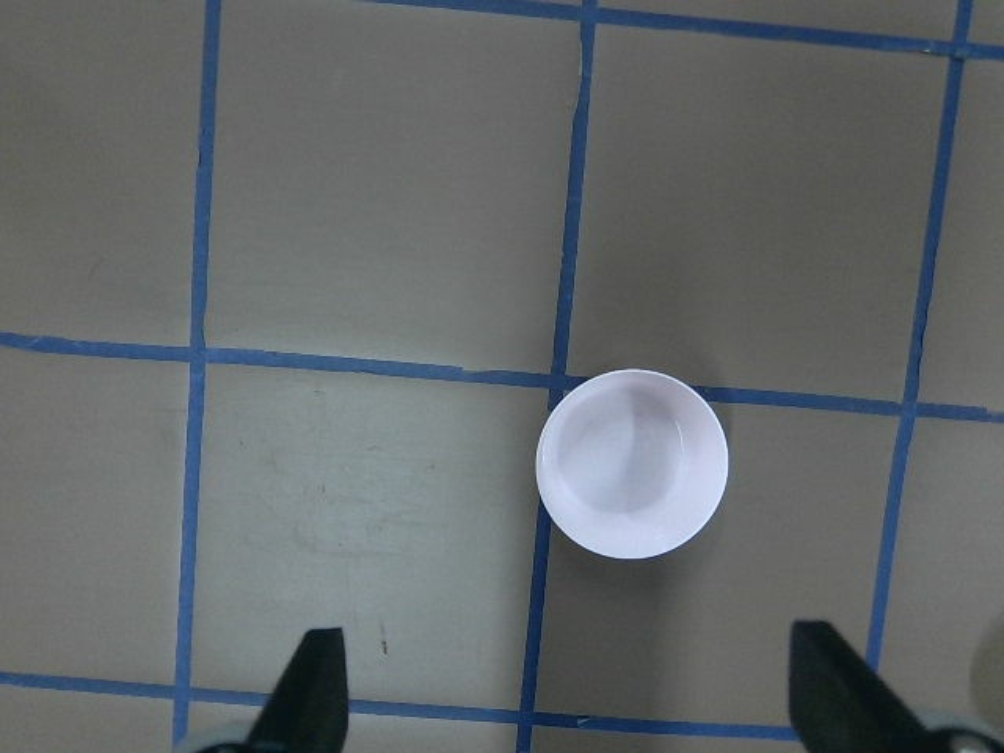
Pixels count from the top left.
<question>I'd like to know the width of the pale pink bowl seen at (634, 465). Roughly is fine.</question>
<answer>The physical width of the pale pink bowl seen at (634, 465) comes out to 0.12 metres.</answer>
